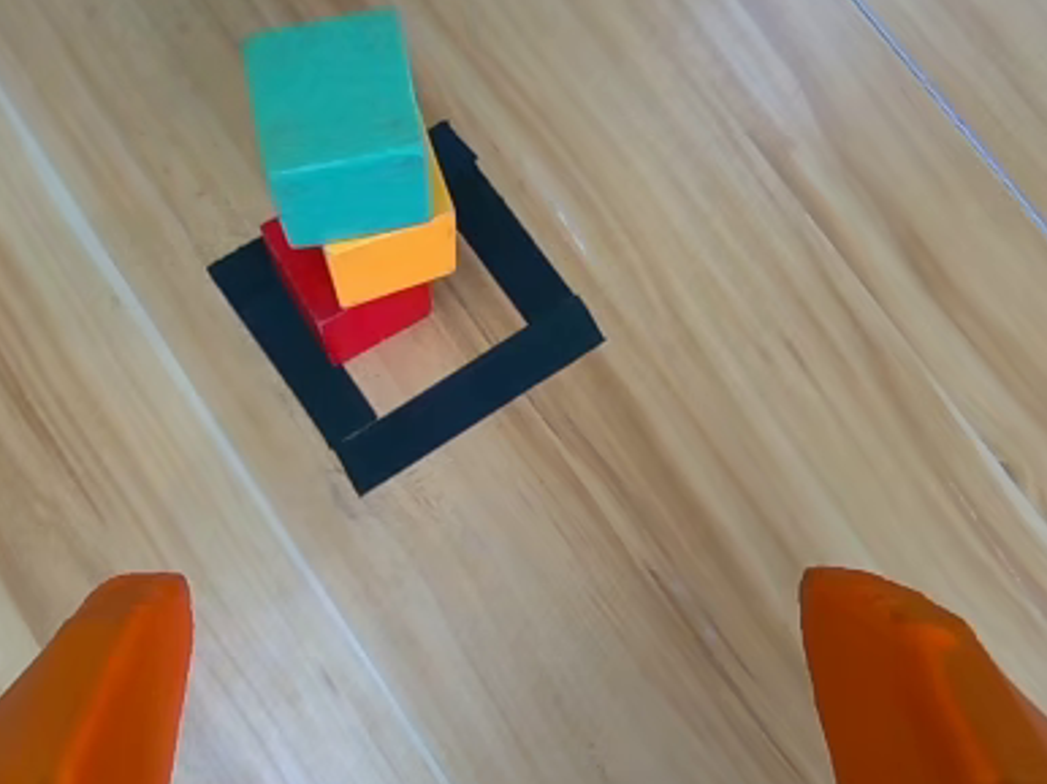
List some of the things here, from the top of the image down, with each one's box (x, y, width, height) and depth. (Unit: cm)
1. green block: [244, 11, 187, 236], 26.2 cm
2. black square tape outline: [209, 122, 393, 372], 37.5 cm
3. orange block: [323, 152, 135, 155], 31.1 cm
4. red block: [263, 220, 168, 144], 35.9 cm

